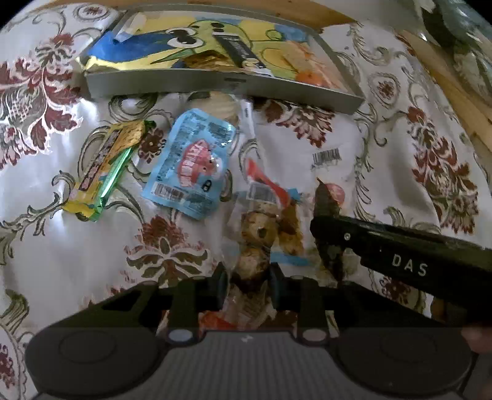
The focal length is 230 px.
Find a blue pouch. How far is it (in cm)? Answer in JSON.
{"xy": [187, 178], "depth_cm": 18.6}
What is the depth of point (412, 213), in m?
0.226
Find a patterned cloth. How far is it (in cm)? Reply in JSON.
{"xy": [403, 166], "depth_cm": 23.6}
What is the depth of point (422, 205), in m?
0.217
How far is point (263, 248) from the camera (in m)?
0.143
